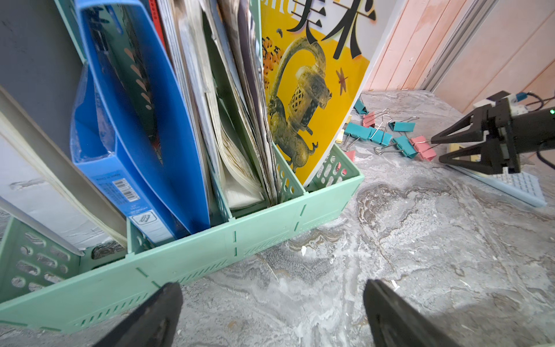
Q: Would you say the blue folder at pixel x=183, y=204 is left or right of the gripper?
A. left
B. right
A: A. left
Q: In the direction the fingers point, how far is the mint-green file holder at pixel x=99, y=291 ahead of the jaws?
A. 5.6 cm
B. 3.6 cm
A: B. 3.6 cm
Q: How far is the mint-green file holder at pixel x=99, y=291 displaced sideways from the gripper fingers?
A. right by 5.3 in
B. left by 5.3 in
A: B. left by 5.3 in
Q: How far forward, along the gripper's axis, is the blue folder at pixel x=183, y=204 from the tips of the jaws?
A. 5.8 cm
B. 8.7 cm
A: B. 8.7 cm
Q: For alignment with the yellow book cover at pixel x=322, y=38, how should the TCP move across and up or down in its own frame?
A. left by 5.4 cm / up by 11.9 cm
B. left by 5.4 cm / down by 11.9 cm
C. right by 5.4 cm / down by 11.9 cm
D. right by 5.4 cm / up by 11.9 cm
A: D. right by 5.4 cm / up by 11.9 cm
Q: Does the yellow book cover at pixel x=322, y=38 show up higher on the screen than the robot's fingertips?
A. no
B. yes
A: B. yes
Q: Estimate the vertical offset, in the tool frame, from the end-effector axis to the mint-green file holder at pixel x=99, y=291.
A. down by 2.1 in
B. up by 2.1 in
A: A. down by 2.1 in
